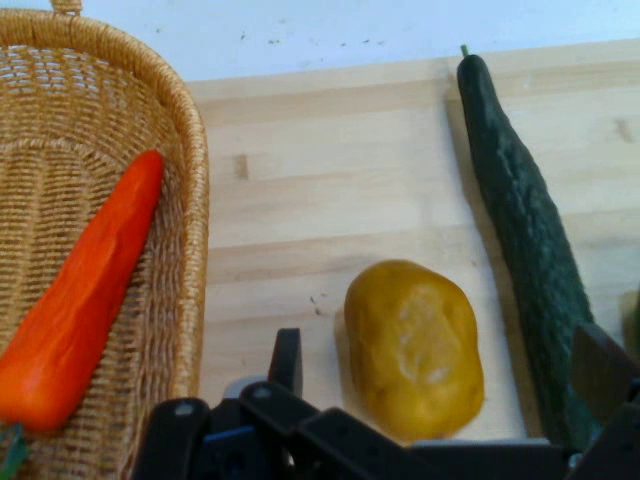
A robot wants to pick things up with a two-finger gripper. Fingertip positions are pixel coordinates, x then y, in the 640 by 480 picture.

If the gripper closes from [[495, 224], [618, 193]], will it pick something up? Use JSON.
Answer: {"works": false, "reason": "slips"}

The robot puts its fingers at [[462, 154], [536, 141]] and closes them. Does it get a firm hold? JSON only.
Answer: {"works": true}

